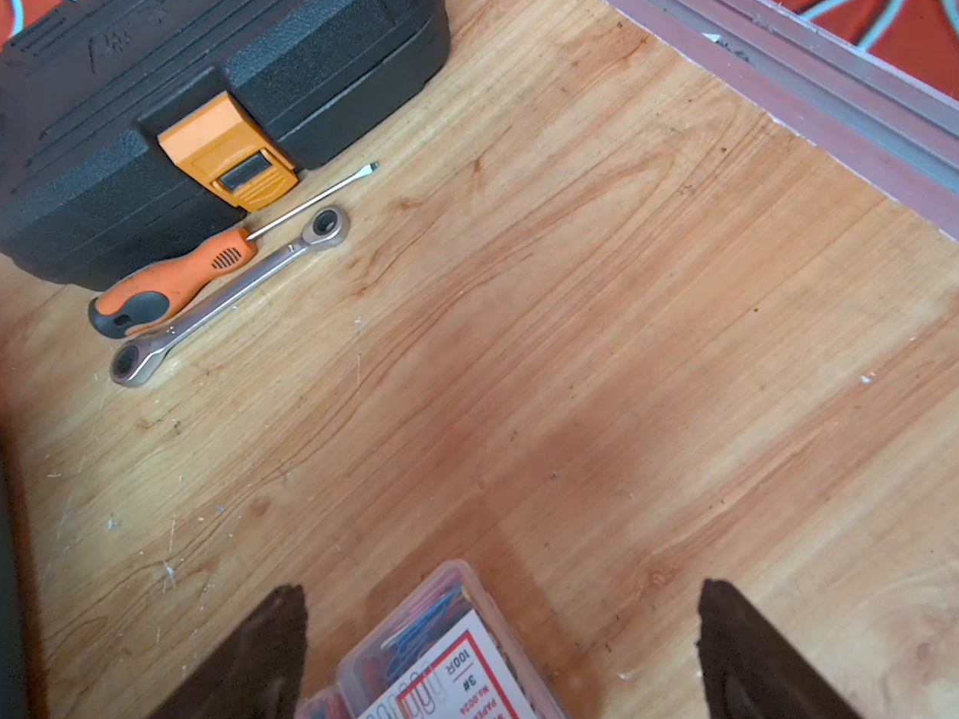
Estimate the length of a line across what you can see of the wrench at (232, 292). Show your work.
Real size ≈ 13.9 cm
Edges: (112, 379), (344, 212)
Apparent size = √((344 − 112)² + (379 − 212)²) = 286 px
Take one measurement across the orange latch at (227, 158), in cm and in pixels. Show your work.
Real size ≈ 3.7 cm
Edges: (200, 184), (260, 129)
Apparent size = √((260 − 200)² + (184 − 129)²) = 81 px
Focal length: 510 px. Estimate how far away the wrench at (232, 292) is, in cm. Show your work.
Distance from the camera = focal length × real size / apparent size = 510 × 13.9 / 286 = 24.8 cm
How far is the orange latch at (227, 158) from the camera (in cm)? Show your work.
Distance from the camera = focal length × real size / apparent size = 510 × 3.7 / 81 = 23.3 cm
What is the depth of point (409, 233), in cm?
24.3
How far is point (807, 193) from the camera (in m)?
0.20
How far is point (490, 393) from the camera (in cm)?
20.4
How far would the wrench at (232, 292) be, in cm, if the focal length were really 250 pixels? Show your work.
Distance from the camera = focal length × real size / apparent size = 250 × 13.9 / 286 = 12.2 cm
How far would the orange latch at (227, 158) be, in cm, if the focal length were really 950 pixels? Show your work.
Distance from the camera = focal length × real size / apparent size = 950 × 3.7 / 81 = 43.4 cm
